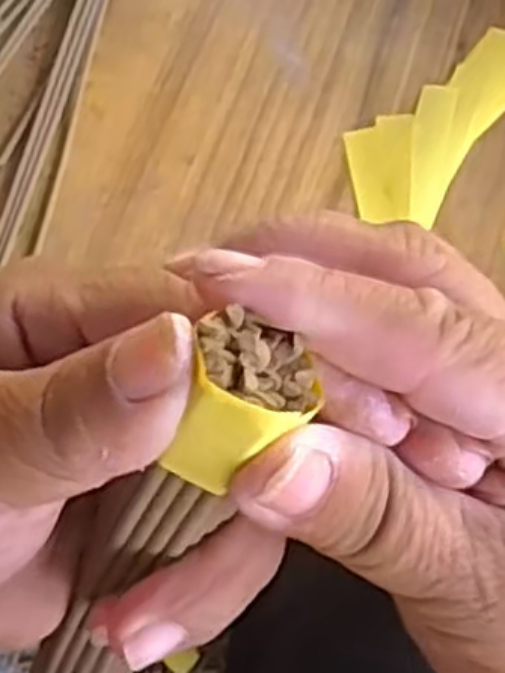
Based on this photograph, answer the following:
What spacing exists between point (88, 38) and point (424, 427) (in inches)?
16.20

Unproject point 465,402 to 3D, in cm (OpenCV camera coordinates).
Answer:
(3.5, 1.1, 15.9)

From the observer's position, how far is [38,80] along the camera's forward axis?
1.683 feet

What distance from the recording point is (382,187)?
497 mm

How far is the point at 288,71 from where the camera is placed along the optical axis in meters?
0.527

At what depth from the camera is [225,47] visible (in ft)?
1.741

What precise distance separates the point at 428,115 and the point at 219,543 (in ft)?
1.261

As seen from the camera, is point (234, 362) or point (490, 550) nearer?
point (234, 362)

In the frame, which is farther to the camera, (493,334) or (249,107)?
(249,107)

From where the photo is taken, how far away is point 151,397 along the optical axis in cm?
14.8

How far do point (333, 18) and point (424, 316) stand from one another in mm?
426

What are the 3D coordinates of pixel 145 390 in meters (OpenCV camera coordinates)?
(-0.016, 0.008, 0.148)

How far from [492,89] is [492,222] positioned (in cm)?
8.2

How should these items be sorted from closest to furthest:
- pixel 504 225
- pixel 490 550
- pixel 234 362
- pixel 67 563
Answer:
pixel 234 362 → pixel 490 550 → pixel 67 563 → pixel 504 225

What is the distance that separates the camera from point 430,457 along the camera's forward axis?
16.7 cm

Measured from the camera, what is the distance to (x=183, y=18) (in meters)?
0.535

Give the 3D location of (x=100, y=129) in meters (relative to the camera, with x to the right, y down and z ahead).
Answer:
(-0.077, -0.105, 0.500)

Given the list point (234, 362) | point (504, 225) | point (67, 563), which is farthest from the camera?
point (504, 225)

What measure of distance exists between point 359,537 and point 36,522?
0.057 metres

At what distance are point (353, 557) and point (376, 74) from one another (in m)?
0.412

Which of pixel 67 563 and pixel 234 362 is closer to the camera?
pixel 234 362

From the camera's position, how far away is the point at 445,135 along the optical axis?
508 mm

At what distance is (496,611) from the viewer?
0.170 m
